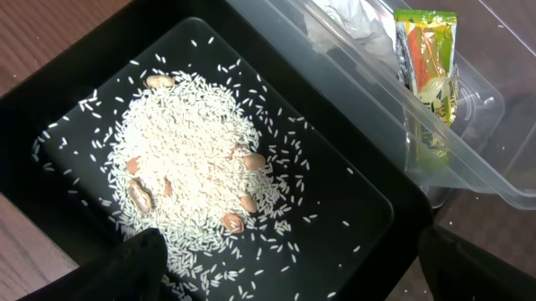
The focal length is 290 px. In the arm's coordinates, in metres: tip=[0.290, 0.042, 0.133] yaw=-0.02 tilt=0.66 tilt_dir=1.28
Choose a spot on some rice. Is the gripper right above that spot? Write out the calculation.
Rice: pixel (188, 175)
Where the gripper would land: (253, 212)
Offset right in the picture ≈ -0.051 m
Offset up in the picture ≈ 0.028 m
Picture right, in the arm's axes = (cos(yaw), sin(yaw)) = (cos(-0.02), sin(-0.02)) = (1.000, -0.020)
Picture up, in the arm's axes = (-sin(yaw), cos(yaw)) = (0.020, 1.000)
Move = offset right * picture right + offset up * picture up = -0.051 * (1.000, -0.020) + 0.028 * (0.020, 1.000) = (-0.050, 0.029) m
Goal = tip + move = (0.290, 0.042) + (-0.050, 0.029) = (0.240, 0.071) m
Length of the move = sqrt((-0.050)^2 + 0.029^2) = 0.058 m
Lined up (within 0.02 m)? 0.058 >= 0.02, so no
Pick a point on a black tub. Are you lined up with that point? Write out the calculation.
Black tub: pixel (366, 215)
Where the gripper would land: (253, 212)
Offset right in the picture ≈ 0.094 m
Offset up in the picture ≈ -0.003 m
Picture right, in the arm's axes = (cos(yaw), sin(yaw)) = (cos(-0.02), sin(-0.02)) = (1.000, -0.020)
Picture up, in the arm's axes = (-sin(yaw), cos(yaw)) = (0.020, 1.000)
Move = offset right * picture right + offset up * picture up = 0.094 * (1.000, -0.020) + (-0.003) * (0.020, 1.000) = (0.094, -0.005) m
Goal = tip + move = (0.290, 0.042) + (0.094, -0.005) = (0.384, 0.037) m
Length of the move = sqrt(0.094^2 + (-0.005)^2) = 0.094 m
Lined up (within 0.02 m)? 0.094 >= 0.02, so no
